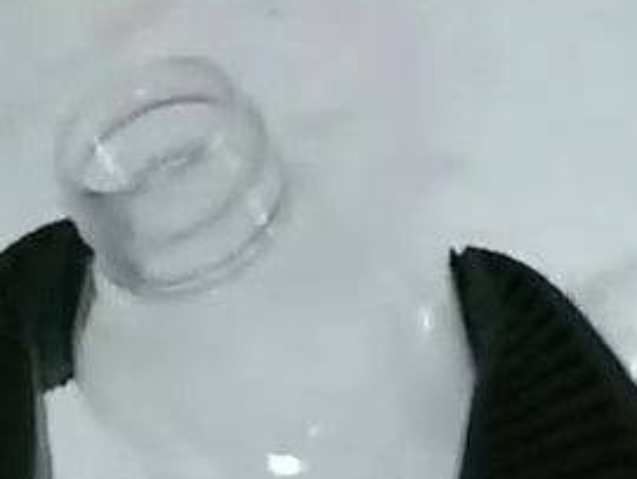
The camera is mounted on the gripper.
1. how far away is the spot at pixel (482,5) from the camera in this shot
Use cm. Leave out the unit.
19.1
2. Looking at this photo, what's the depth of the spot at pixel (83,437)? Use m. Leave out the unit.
0.211
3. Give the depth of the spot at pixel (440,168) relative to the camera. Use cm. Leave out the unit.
20.5
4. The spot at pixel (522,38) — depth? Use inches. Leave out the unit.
7.7
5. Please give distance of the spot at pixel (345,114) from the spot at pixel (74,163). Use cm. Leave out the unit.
4.9
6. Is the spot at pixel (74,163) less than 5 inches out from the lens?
no
